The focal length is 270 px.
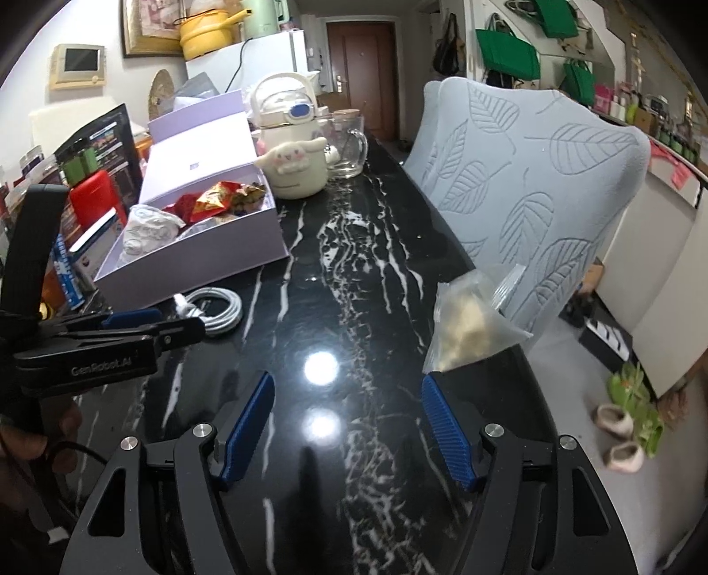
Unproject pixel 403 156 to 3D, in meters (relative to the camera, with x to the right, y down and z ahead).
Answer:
(0.658, -1.746, 2.889)

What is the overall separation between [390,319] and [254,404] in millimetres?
139

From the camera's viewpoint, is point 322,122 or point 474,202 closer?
point 322,122

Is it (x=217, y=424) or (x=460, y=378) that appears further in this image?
(x=460, y=378)

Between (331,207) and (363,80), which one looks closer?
(331,207)

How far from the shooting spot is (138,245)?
0.24m

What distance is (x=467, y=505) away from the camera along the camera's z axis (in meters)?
0.11

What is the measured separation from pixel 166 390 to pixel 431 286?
241 mm

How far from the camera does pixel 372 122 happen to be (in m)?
3.25

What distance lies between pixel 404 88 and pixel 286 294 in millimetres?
3879

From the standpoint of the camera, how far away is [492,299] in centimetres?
16.5

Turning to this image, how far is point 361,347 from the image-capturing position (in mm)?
194

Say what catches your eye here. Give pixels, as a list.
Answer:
- glass mug (349,146)

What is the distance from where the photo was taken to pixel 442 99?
0.41m

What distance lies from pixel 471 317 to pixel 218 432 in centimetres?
16.3

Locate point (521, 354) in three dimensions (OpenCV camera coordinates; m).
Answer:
(0.133, 0.041, 0.176)

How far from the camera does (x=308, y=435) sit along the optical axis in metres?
0.15

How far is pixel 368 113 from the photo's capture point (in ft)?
10.35
